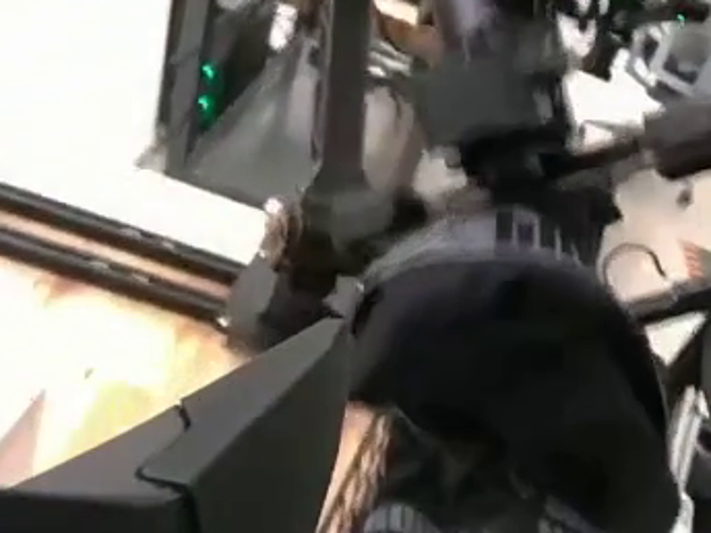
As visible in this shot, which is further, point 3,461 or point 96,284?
point 96,284

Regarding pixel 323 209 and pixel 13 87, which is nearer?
pixel 323 209

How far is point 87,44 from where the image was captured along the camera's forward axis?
2514 mm

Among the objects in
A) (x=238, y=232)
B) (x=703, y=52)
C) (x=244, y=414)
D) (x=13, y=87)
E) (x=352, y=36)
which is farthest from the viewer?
(x=703, y=52)

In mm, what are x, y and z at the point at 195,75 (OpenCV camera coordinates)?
(-396, -485, 1768)

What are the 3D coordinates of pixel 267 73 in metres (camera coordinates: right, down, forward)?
(-0.317, -0.723, 2.566)

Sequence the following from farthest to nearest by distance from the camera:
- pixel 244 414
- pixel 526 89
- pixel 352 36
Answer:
pixel 352 36
pixel 526 89
pixel 244 414

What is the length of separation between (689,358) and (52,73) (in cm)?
224.5

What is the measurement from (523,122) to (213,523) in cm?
23.4

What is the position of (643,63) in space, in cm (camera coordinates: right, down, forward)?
(148.9, -105.8, 325.3)

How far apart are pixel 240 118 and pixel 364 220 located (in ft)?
6.026

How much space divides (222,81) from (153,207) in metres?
1.389

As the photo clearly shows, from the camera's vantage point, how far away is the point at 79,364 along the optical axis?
59.1 cm

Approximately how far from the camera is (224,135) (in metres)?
2.199

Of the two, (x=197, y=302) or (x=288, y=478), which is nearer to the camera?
(x=288, y=478)

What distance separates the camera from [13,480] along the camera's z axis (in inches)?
12.67

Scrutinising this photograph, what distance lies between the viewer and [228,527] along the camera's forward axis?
69mm

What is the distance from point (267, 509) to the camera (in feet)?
0.255

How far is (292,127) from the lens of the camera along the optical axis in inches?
93.11

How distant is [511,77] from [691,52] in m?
3.450

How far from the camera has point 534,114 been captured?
0.267 meters

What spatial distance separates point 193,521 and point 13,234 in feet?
2.160

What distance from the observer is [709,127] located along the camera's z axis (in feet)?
0.866
